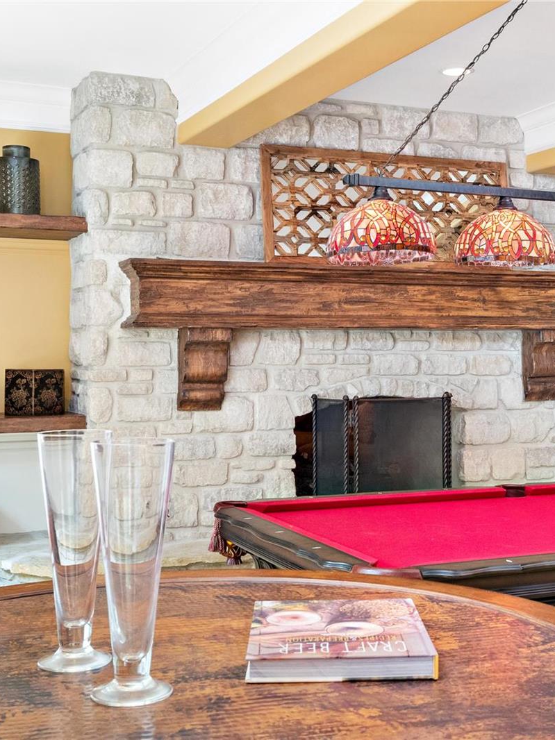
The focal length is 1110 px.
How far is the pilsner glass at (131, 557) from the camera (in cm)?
106.6
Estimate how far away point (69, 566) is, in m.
1.135
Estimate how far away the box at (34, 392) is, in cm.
636.4
